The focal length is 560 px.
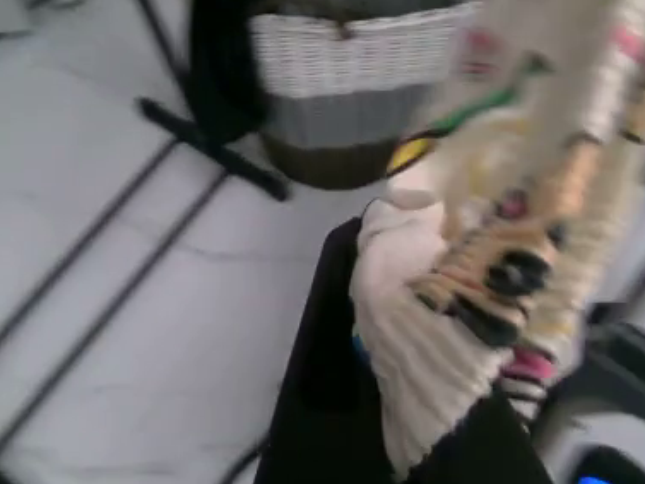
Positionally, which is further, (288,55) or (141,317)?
(141,317)

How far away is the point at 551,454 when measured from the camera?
1.484ft

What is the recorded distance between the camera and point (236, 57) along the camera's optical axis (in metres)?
0.725

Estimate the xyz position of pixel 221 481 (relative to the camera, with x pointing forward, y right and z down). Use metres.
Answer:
(0.905, -0.166, 0.396)

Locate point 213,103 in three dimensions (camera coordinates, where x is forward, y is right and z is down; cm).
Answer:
(78.5, -15.4, -19.5)

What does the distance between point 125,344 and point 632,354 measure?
829 millimetres

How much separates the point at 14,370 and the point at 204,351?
350 millimetres

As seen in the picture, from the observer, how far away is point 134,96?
4.083ft

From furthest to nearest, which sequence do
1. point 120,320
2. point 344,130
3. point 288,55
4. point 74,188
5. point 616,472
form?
1. point 74,188
2. point 120,320
3. point 344,130
4. point 288,55
5. point 616,472

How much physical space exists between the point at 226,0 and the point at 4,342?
2.509ft

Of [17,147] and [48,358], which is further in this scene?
[17,147]

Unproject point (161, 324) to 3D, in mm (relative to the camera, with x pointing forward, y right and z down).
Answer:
(1022, -296, 153)

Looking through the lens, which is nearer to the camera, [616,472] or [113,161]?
[616,472]

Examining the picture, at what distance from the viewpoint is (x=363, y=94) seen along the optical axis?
835mm

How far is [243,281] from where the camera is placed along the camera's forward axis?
104.9cm

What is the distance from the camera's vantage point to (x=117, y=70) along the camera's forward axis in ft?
4.185

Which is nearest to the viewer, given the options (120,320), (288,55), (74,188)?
(288,55)

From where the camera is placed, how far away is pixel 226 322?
1.017 metres

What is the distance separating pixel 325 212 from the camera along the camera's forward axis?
109.7 cm

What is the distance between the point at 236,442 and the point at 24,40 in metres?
1.070

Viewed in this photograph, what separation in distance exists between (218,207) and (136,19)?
1.878ft

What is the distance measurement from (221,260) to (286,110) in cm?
34.7

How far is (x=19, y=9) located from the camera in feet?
4.117
